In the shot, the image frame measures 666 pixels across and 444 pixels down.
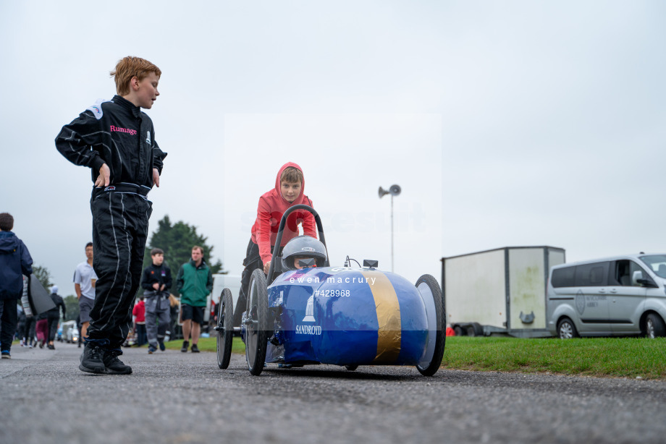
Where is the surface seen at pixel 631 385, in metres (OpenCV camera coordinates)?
(2.14, 1.17, 4.70)

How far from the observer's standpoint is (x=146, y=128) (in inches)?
218

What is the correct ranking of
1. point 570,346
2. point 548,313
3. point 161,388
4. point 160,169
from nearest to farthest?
point 161,388 → point 160,169 → point 570,346 → point 548,313

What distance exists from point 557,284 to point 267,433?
17.0 meters

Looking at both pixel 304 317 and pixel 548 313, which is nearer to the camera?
pixel 304 317

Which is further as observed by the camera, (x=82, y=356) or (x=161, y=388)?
(x=82, y=356)

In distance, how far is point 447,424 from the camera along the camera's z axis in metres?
2.51

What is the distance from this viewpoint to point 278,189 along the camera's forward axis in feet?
21.7

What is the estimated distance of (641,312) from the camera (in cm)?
1443

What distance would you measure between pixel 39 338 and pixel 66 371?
16.9 metres

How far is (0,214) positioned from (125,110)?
5.94 m

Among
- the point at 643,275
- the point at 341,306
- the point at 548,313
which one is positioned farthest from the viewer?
the point at 548,313

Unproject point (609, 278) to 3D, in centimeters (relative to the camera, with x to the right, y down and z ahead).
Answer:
(666, 137, 1579)

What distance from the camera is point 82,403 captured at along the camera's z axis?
116 inches

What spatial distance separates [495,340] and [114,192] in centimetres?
742

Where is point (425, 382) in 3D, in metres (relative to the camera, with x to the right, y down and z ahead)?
(0.63, 1.11, 4.51)

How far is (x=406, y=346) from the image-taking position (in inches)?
192

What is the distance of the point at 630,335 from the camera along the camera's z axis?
1563cm

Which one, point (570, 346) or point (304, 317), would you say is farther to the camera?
point (570, 346)

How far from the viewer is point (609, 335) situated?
52.2 ft

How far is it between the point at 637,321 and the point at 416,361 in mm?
11352

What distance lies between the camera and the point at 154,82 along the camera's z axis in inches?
220

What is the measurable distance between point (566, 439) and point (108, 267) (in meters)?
3.77
